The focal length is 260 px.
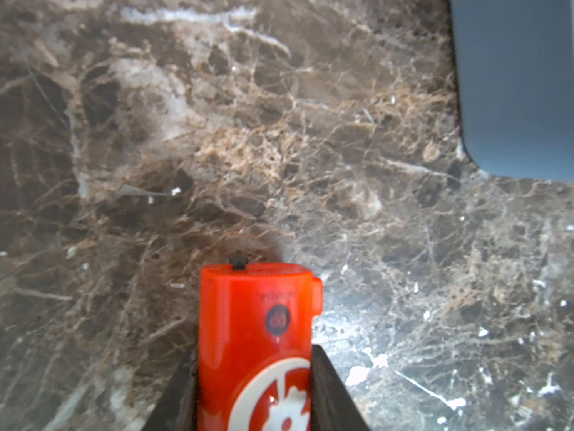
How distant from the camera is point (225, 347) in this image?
0.070 m

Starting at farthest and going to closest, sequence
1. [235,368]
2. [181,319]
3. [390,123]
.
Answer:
[390,123] > [181,319] > [235,368]

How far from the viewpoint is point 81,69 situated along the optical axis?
3.09 inches

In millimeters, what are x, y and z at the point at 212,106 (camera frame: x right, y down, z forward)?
(-28, -38, 93)

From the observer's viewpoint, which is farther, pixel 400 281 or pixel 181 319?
pixel 400 281

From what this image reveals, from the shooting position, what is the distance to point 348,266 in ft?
0.374

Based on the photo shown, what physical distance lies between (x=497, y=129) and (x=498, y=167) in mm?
17

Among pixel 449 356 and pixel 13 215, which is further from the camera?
pixel 449 356

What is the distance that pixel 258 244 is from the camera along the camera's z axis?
101mm

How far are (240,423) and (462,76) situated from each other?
0.147 meters

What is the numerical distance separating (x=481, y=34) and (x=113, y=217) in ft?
0.497

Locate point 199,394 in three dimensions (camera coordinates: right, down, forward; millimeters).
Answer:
(-27, 50, 75)

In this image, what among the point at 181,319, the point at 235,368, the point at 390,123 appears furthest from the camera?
the point at 390,123

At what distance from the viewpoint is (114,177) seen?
8.3 cm

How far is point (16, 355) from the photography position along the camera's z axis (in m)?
0.075

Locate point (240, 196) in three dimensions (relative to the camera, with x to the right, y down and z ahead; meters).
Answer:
(-0.018, -0.007, 0.098)

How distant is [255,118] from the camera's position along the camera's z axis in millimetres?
98

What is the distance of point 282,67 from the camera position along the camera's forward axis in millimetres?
101

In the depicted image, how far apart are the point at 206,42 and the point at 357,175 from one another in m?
0.076

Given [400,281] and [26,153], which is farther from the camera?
[400,281]

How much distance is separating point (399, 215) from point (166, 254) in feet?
0.322

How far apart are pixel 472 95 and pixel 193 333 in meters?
0.143

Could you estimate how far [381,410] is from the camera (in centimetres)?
12.3
